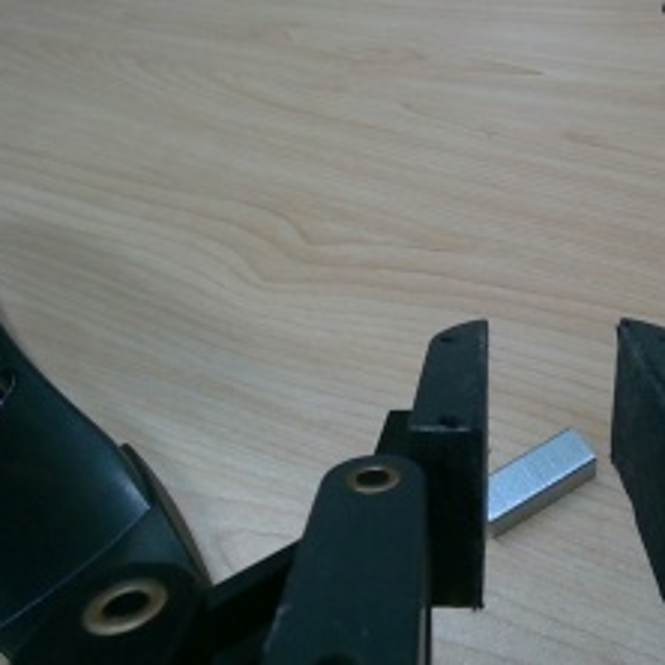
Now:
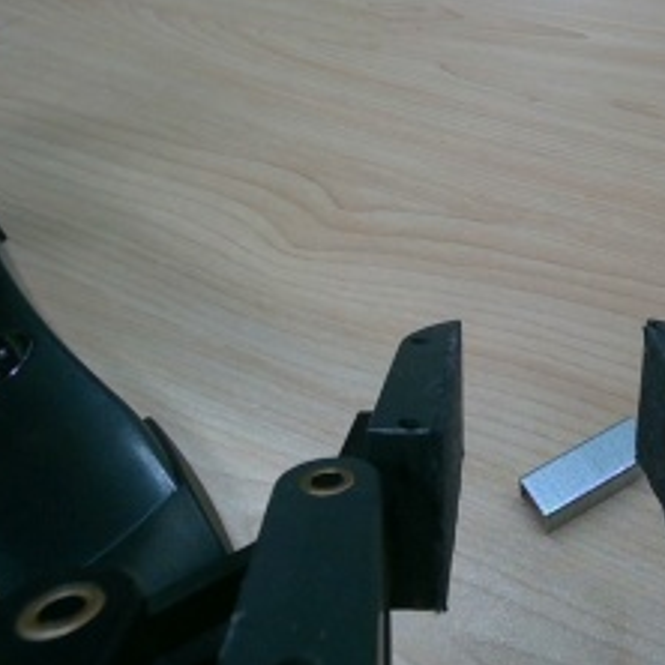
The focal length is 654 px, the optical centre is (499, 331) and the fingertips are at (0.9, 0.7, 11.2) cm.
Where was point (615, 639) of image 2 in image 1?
[561, 635]
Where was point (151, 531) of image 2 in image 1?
[125, 548]
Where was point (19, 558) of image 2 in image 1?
[2, 579]
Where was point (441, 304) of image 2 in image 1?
[401, 329]
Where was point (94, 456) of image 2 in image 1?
[73, 481]
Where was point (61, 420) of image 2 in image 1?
[42, 449]
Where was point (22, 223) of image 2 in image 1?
[7, 265]
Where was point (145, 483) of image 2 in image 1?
[120, 504]
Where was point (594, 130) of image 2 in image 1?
[547, 161]
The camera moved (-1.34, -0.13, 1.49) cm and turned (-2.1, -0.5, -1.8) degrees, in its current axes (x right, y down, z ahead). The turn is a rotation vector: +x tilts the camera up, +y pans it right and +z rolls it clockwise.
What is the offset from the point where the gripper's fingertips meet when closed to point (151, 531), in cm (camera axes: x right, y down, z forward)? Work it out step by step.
In image 1: (125, 548)
Lens distortion: small
With the camera's turn undone = (125, 548) rotated by (2.1, 0.5, 1.8) degrees = (130, 509)
Shift in y = 509 - 531 = -22 px
Pixels from centre = 509 - 331 = 178 px
Depth = (focal length * move down - pixels from centre * move ahead) / shift = (654 * (-0.13) - 178 * 1.49) / (-22) = (-85.02 - 265.22) / (-22) = -350.24 / (-22) = 15.9 cm
Right of the camera = (x - centre x) * depth / focal length = (151 - 499) * 15.9 / 654 = -8.5 cm
Down from the camera = (y - centre y) * depth / focal length = (531 - 331) * 15.9 / 654 = 4.9 cm
From the fingertips = (right, down, depth) - fingertips = (-8.5, 4.9, 15.9) - (0.9, 0.7, 11.2) = (-9.4, 4.2, 4.7) cm
Between the fingers? no
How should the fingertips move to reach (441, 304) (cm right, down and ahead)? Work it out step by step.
In image 1: (401, 329)
Lens distortion: small
With the camera's turn undone = (401, 329) rotated by (2.1, 0.5, 1.8) degrees = (407, 302)
Shift in x = 407 - 441 = -34 px
Pixels from centre = 407 - 499 = -92 px
Depth = (focal length * move right - pixels from centre * move ahead) / shift = (654 * (-1.34) - (-92) * 1.49) / (-34) = (-876.36 - (-137.08)) / (-34) = -739.28 / (-34) = 21.7 cm
Right of the camera = (x - centre x) * depth / focal length = (441 - 499) * 21.7 / 654 = -1.9 cm
Down from the camera = (y - centre y) * depth / focal length = (304 - 331) * 21.7 / 654 = -0.9 cm
From the fingertips = (right, down, depth) - fingertips = (-1.9, -0.9, 21.7) - (0.9, 0.7, 11.2) = (-2.8, -1.6, 10.5) cm
Between the fingers? no
